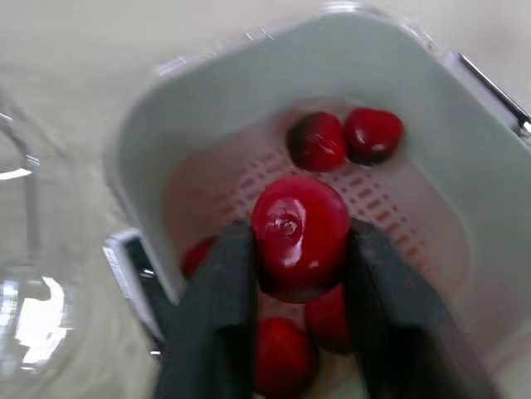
### Compute the depth of the pink colander at x=415, y=217 in camera coordinates.
1) 17.5cm 2) 31.3cm
1) 17.5cm

### What is the depth value of the red cherry at x=299, y=217?
1) 8.1cm 2) 4.1cm
1) 8.1cm

### Give the true size of the red cherry at x=299, y=217 along its longest axis.
1) 5.2cm 2) 2.2cm 3) 3.4cm
3) 3.4cm

### How wide does the red cherry at x=299, y=217 measure?
2.3cm

